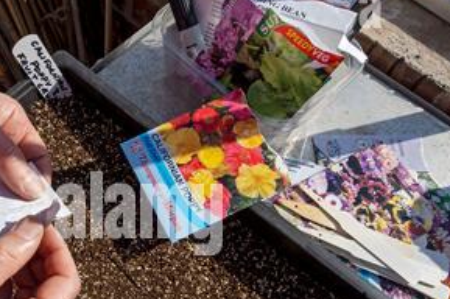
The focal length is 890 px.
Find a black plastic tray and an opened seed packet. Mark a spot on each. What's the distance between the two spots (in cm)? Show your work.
Black plastic tray: pixel (265, 220), depth ≈ 62.1 cm
Opened seed packet: pixel (206, 165), depth ≈ 63.1 cm
Difference in the image plane ≈ 5.6 cm
Depth difference = 63.1 − 62.1 = 1.0 cm
Total distance = √(difference in the image plane² + depth difference²) = √(5.6² + 1.0²) = 5.7 cm
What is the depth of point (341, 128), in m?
0.71
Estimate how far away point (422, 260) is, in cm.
65.9
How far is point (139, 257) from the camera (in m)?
0.64
